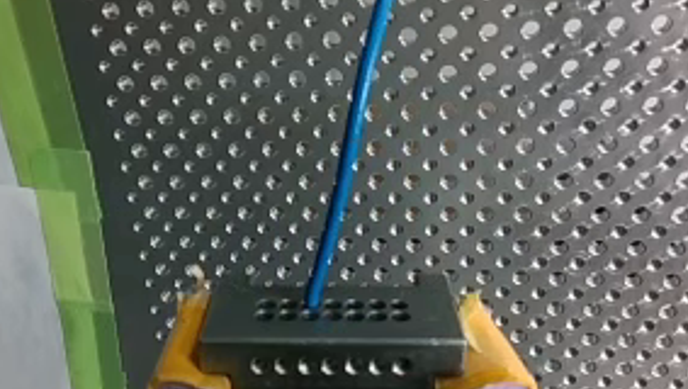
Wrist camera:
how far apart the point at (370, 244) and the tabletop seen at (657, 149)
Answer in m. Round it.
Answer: Roughly 0.16 m in a straight line.
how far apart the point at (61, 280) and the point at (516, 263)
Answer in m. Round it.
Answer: Roughly 0.29 m in a straight line.
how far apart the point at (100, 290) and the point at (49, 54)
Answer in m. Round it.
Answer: Roughly 0.15 m in a straight line.
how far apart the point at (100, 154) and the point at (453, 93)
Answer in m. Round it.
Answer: Roughly 0.21 m in a straight line.
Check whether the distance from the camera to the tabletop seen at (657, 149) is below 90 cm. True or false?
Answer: True
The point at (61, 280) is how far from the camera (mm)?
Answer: Depth: 476 mm.
